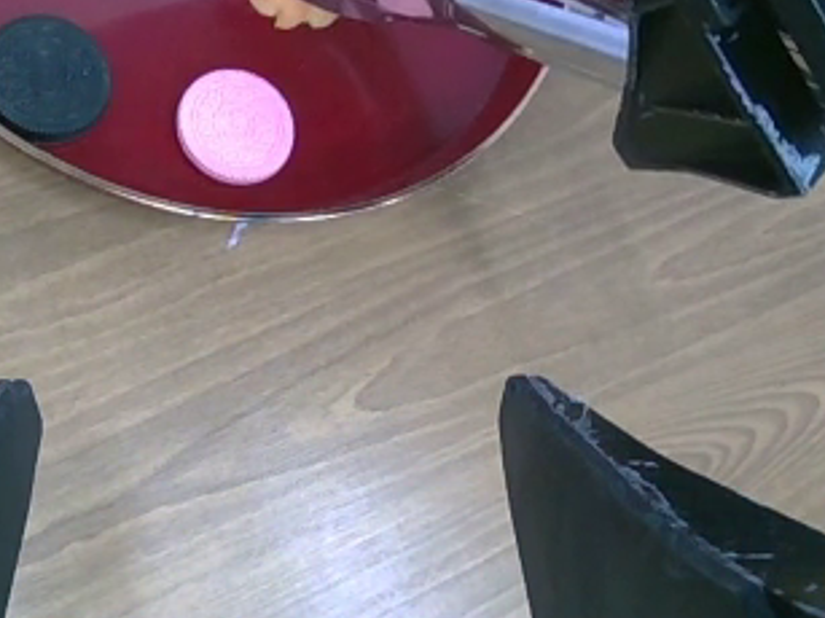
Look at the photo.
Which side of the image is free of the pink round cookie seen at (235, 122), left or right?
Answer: right
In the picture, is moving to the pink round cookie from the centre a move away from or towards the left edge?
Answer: towards
